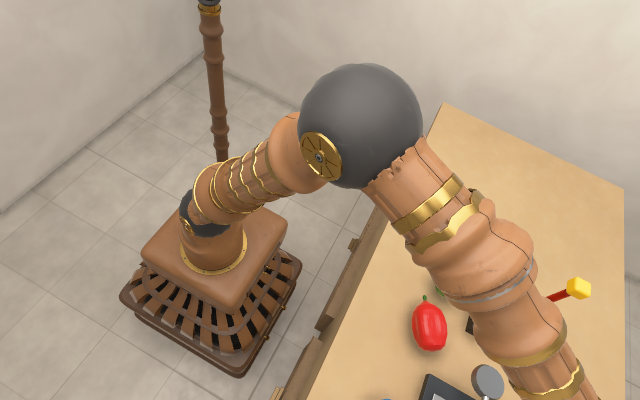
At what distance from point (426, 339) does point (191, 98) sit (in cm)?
214.2

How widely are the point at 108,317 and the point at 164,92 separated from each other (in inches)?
57.63

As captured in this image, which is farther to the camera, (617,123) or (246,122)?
(246,122)

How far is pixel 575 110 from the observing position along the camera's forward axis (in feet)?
5.538

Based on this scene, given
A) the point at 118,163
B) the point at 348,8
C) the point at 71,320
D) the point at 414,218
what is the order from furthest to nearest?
1. the point at 118,163
2. the point at 348,8
3. the point at 71,320
4. the point at 414,218

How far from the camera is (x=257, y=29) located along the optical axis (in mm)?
2185

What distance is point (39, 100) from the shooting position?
1686 millimetres

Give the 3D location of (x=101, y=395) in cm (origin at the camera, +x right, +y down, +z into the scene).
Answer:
(-90.7, 81.1, 148.3)

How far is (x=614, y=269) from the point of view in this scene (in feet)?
3.971

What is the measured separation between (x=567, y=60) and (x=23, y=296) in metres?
2.633

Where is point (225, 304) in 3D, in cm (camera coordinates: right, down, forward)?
(-28.8, 31.8, 109.0)

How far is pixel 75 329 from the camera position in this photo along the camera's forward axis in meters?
1.589

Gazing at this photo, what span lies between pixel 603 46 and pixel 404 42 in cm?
83.1

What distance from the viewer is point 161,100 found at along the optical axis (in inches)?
92.37

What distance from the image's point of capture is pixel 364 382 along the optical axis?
35.07 inches

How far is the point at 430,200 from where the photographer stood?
325mm

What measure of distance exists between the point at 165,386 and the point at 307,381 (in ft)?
2.402

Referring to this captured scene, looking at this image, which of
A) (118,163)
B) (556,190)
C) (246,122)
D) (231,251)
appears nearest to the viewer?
(231,251)

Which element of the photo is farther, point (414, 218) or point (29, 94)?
point (29, 94)

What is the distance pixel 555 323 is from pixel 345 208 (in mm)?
1830

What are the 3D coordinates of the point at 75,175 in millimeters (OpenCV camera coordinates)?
(-1345, -135, 1967)

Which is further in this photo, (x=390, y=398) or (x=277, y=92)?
(x=277, y=92)

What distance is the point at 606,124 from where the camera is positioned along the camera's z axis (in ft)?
5.481
